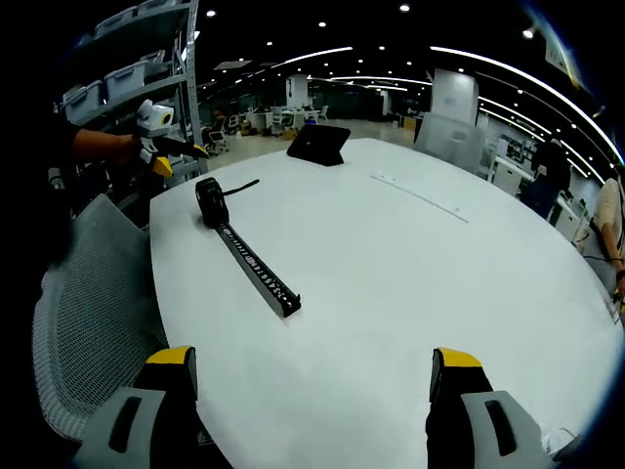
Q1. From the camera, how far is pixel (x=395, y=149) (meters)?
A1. About 0.76 m

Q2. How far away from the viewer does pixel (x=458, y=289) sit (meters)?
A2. About 0.24 m

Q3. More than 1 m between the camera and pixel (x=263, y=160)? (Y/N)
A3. N

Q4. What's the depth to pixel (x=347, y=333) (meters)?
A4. About 0.21 m

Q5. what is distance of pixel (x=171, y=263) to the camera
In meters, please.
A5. About 0.29 m

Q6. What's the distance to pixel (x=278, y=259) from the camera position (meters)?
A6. About 0.29 m

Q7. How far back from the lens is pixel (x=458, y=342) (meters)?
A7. About 0.18 m

